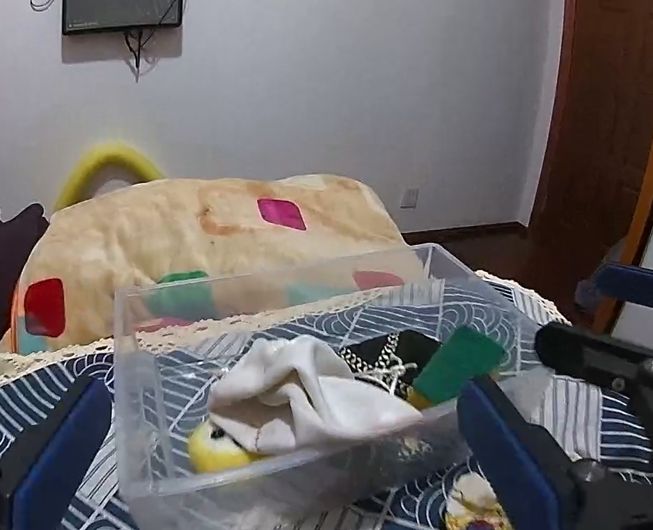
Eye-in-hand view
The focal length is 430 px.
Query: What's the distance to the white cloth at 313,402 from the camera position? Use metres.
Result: about 0.180 m
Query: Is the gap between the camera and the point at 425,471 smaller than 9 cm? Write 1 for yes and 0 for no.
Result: 0
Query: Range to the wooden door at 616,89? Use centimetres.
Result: about 160.5 cm
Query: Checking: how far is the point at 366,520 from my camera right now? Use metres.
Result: about 0.209 m
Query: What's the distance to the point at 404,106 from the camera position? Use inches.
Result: about 68.3 in
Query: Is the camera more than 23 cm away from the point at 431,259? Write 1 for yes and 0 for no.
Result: 1
